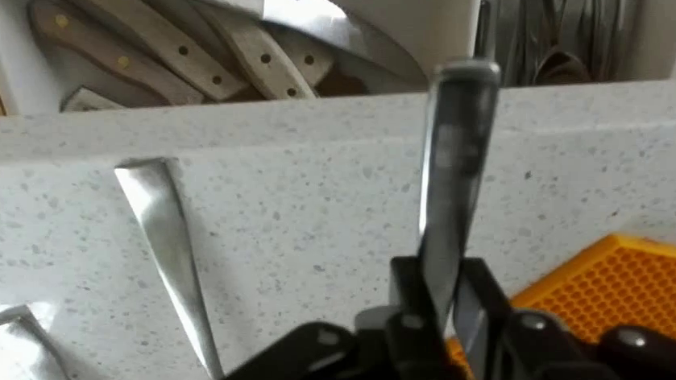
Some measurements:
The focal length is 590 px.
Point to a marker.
Not visible

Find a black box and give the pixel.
No black box in view

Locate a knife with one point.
(456, 166)

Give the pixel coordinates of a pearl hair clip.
Pearl hair clip not visible

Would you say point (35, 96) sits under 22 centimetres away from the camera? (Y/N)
N

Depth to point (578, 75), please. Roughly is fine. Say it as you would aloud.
Thirty-five centimetres

